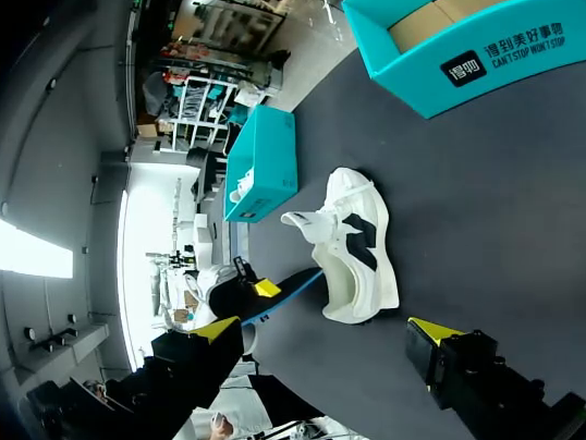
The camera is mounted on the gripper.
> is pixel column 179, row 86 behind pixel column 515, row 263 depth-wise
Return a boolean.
True
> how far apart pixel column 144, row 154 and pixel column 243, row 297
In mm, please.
5478 mm.
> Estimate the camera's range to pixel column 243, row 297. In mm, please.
397 mm.
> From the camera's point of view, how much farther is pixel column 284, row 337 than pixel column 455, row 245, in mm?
440 mm.
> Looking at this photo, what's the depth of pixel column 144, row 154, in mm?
4343 mm.
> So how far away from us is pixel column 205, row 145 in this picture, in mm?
4743 mm.
